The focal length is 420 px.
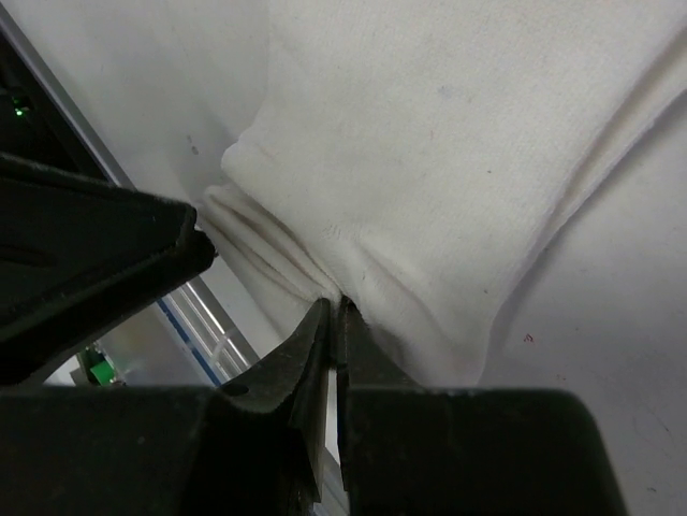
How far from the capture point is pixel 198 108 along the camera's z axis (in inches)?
6.35

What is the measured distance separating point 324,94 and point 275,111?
2.3cm

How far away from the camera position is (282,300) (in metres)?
0.155

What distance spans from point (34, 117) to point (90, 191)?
225mm

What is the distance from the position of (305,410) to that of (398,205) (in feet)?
0.191

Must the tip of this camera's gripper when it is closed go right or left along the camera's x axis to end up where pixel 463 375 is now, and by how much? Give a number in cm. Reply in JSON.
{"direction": "right", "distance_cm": 3.8}

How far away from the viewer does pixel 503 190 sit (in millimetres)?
86

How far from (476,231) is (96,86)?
222 millimetres

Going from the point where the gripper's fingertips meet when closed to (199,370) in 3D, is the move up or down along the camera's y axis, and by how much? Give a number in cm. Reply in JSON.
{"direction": "down", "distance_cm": 6.7}

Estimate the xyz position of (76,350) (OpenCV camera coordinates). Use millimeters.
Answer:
(-100, 35, 152)

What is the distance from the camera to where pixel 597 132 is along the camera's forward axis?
0.071m

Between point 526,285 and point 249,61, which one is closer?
point 526,285

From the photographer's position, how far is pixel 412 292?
0.115m

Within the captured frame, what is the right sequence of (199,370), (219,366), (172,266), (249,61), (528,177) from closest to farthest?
(528,177)
(249,61)
(172,266)
(219,366)
(199,370)

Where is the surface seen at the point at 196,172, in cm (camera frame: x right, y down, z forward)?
(-6.8, -3.7, 18.5)

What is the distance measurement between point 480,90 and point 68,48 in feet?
0.789

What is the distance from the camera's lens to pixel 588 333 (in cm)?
9.2

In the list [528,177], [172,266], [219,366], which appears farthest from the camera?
[219,366]

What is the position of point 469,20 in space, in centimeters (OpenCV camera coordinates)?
(2.2, -4.4, 7.9)

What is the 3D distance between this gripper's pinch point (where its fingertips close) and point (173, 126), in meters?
0.108

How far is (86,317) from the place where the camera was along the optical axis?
14.7 centimetres

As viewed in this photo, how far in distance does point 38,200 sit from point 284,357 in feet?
0.259

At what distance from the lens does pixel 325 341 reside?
0.352 feet

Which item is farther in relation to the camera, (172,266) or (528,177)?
(172,266)

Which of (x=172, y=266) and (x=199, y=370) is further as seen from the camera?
(x=199, y=370)

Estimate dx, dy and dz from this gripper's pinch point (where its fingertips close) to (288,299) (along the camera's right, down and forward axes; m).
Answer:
(-0.018, -0.003, 0.004)

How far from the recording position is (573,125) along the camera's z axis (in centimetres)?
7.3
